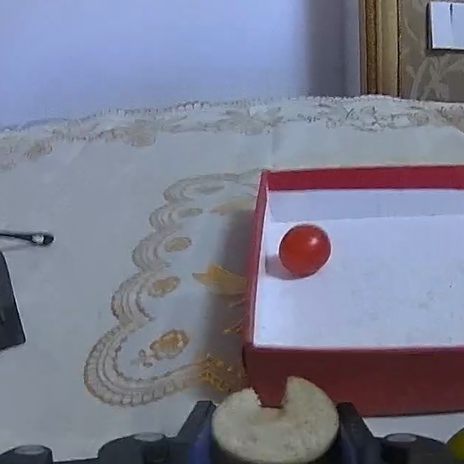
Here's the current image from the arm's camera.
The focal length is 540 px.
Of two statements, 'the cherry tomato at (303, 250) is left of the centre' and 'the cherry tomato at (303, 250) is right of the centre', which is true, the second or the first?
the second
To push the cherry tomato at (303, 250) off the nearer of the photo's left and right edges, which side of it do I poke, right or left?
left
